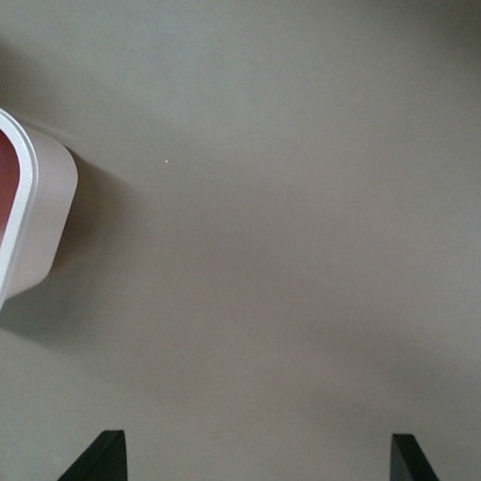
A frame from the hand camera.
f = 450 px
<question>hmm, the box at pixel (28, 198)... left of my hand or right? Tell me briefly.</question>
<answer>I'm going with left.</answer>
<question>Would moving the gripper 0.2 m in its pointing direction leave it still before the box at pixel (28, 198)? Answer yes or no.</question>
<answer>Yes.</answer>
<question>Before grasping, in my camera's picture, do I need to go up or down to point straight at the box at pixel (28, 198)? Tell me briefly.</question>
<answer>Go up to aim at the box at pixel (28, 198).</answer>
